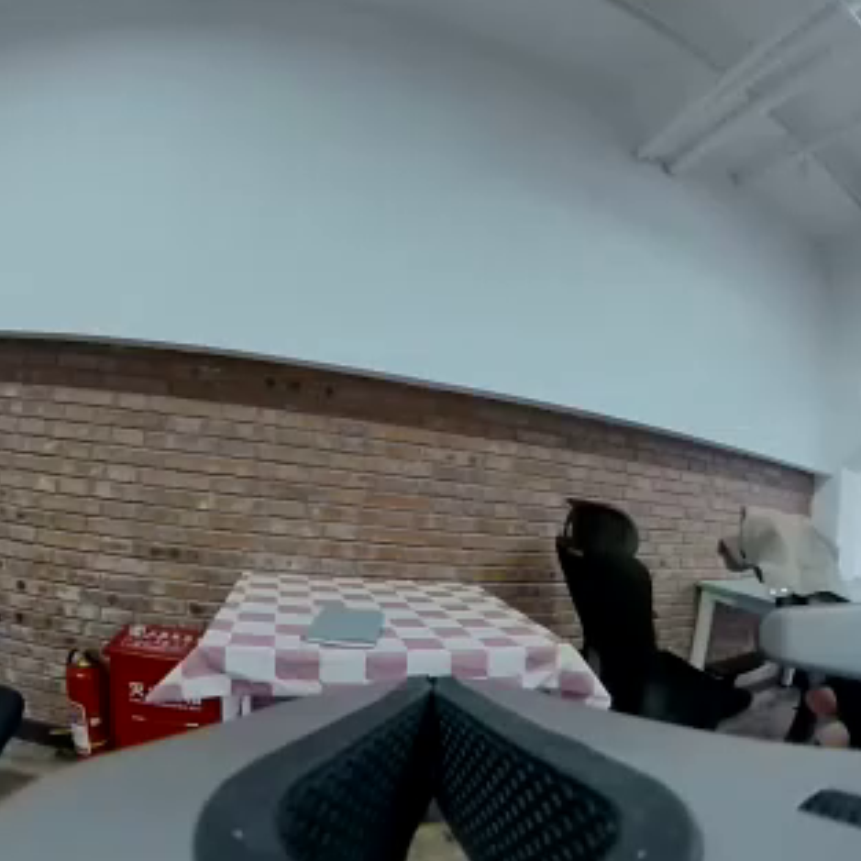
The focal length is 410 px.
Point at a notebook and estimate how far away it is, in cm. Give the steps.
Pixel: (339, 625)
Edge pixels: (309, 625), (380, 625)
Size in the image = 380 − 309 = 71 px
Real size ≈ 16.0 cm
Distance from the camera = focal length × real size ÷ size in the image = 410 × 16.0 ÷ 71 = 92.4 cm
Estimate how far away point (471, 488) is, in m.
1.49
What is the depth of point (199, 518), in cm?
121.9
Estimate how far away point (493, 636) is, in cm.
93.1
